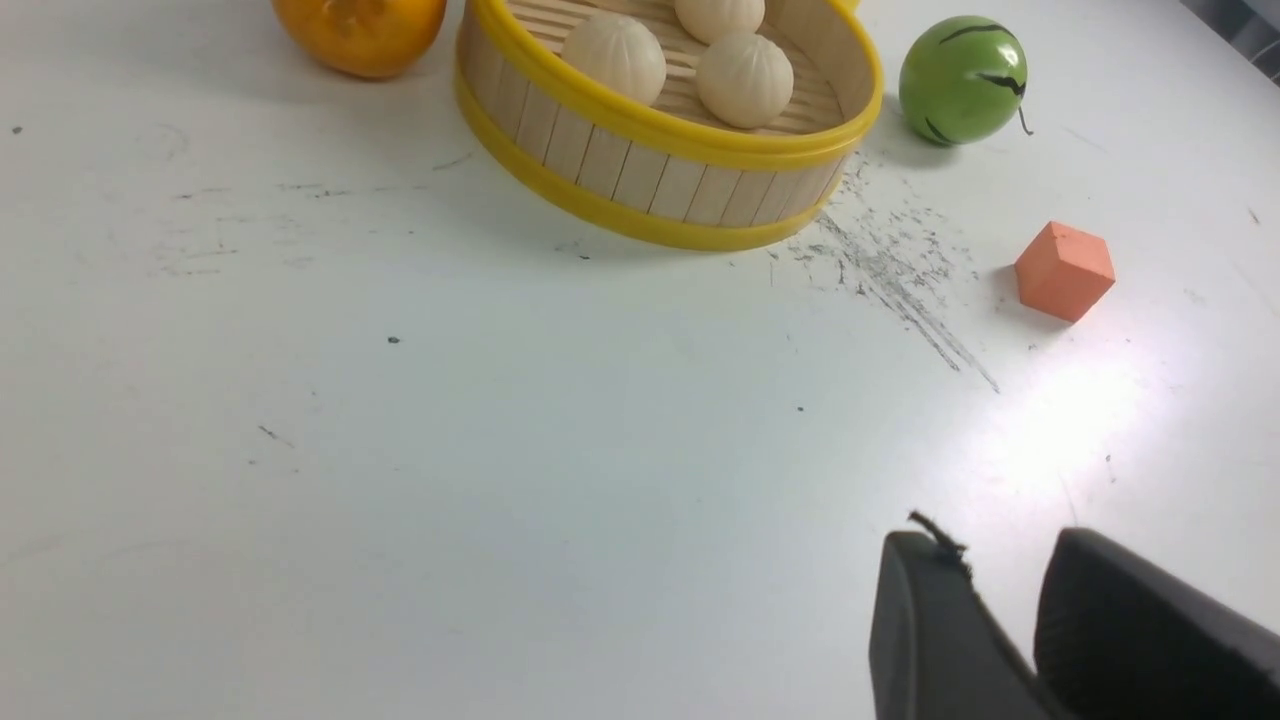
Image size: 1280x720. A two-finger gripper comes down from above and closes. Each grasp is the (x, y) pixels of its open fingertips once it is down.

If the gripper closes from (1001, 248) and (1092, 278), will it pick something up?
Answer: Yes

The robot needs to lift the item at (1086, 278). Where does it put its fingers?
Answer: [[1031, 232], [1052, 330]]

